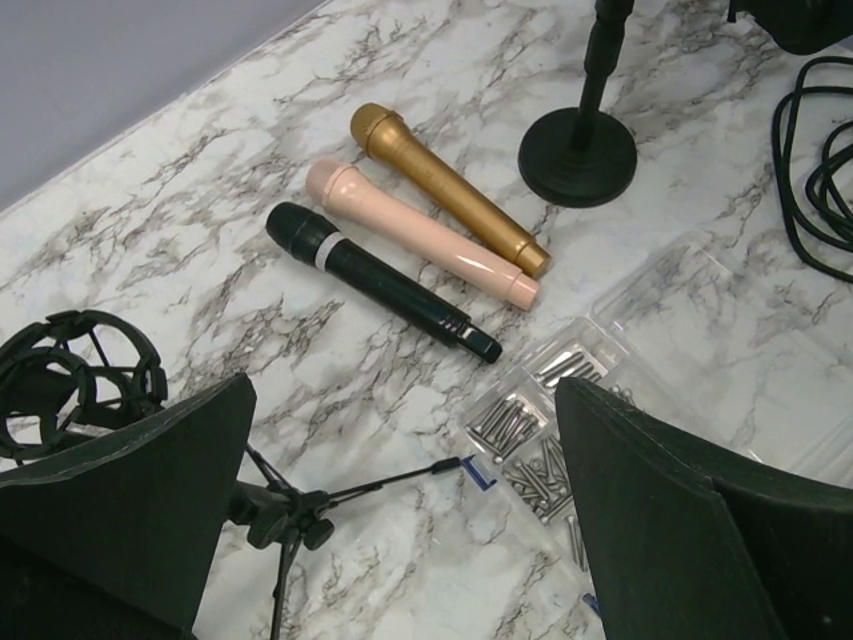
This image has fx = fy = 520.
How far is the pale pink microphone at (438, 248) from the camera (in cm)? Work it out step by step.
Real size ≈ 23.3 cm
Opposite edges: (310, 169), (531, 305)
Apparent size = √((531 − 310)² + (305 − 169)²) = 259 px
Depth = focal length × real size ÷ apparent size = 520 × 23.3 ÷ 259 = 46.8 cm
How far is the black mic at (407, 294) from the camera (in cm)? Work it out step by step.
Real size ≈ 23.5 cm
Opposite edges: (269, 214), (501, 348)
Apparent size = √((501 − 269)² + (348 − 214)²) = 268 px
Depth = focal length × real size ÷ apparent size = 520 × 23.5 ÷ 268 = 45.6 cm
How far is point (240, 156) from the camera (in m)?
0.540
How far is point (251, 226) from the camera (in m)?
0.506
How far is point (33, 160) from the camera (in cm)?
53.4
